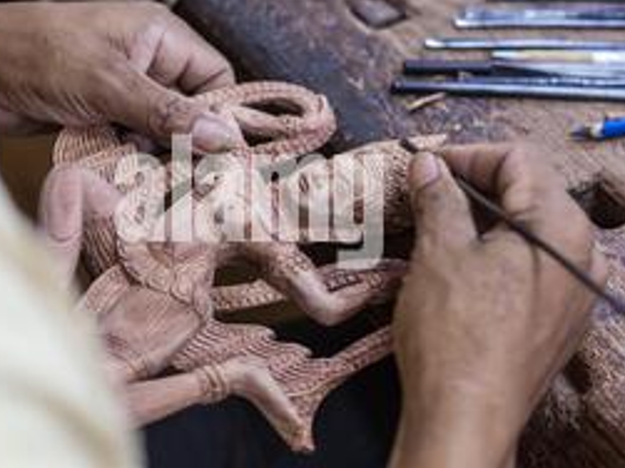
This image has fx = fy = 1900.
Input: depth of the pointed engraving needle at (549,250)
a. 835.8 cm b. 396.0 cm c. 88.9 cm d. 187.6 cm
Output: c. 88.9 cm
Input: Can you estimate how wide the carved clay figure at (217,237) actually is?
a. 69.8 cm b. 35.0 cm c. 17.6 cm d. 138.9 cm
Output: c. 17.6 cm
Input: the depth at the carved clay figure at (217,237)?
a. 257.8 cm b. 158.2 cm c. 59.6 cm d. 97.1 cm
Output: d. 97.1 cm
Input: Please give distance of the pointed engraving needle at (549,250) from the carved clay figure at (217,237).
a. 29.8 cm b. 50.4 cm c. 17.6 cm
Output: c. 17.6 cm
